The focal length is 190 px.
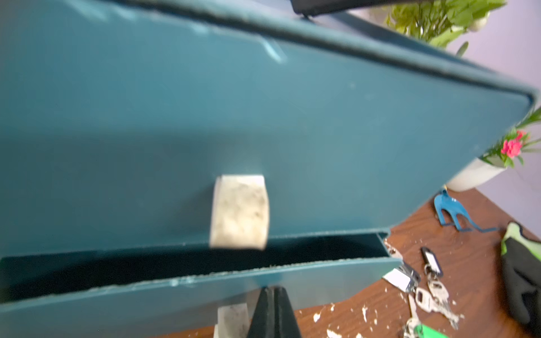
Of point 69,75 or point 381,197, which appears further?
point 381,197

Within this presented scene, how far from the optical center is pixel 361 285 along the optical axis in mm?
132

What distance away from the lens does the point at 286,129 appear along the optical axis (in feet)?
0.160

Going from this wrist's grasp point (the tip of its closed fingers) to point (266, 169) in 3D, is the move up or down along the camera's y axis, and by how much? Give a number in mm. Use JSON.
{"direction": "up", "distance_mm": 54}

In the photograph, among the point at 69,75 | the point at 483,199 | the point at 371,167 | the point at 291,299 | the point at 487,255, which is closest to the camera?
the point at 69,75

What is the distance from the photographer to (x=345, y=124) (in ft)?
0.167

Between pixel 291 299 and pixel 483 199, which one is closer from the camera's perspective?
pixel 291 299

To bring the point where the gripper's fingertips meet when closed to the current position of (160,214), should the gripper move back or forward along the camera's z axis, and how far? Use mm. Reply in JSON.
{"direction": "back", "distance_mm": 33}

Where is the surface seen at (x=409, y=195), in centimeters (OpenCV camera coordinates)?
(5.8, 0.5, 7.9)

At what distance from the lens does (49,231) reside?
5.9 cm

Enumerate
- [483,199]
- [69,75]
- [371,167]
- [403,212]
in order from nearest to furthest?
1. [69,75]
2. [371,167]
3. [403,212]
4. [483,199]

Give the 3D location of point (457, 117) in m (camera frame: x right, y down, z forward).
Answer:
(0.054, -0.018, 0.055)

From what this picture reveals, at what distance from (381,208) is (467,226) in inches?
17.66

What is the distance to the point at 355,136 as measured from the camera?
0.054m

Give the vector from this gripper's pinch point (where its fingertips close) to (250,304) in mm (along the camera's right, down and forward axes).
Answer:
(-12, 16, 17)

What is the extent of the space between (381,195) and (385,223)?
0.026 m

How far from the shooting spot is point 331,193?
0.226ft

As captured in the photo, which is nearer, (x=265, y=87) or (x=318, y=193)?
(x=265, y=87)

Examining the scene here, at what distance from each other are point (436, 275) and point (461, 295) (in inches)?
1.58

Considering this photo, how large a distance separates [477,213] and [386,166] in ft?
1.774

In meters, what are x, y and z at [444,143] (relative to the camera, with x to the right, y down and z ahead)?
(0.056, -0.012, 0.061)

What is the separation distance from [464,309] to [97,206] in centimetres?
40.6

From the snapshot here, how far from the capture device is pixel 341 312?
21.9cm

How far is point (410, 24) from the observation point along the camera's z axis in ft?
1.232

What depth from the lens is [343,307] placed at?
22.2 cm

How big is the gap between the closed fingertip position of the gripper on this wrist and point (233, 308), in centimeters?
2.8

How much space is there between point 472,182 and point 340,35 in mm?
551
